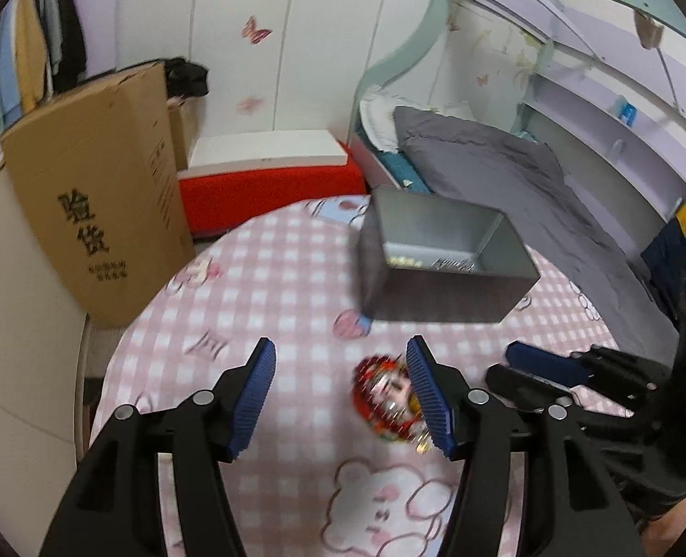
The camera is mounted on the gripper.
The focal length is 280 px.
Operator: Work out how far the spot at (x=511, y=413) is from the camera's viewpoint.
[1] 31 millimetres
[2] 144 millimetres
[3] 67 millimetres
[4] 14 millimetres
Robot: [3] 67 millimetres
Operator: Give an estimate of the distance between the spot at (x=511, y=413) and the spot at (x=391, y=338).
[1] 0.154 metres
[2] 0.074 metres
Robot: [1] 0.154 metres
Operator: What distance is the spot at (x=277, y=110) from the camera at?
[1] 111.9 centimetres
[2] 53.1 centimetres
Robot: [1] 111.9 centimetres
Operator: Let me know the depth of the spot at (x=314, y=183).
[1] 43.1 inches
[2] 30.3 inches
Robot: [1] 43.1 inches
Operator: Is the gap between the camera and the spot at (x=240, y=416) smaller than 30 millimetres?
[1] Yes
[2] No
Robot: [2] No
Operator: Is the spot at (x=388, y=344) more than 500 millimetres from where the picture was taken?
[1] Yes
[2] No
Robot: [2] No
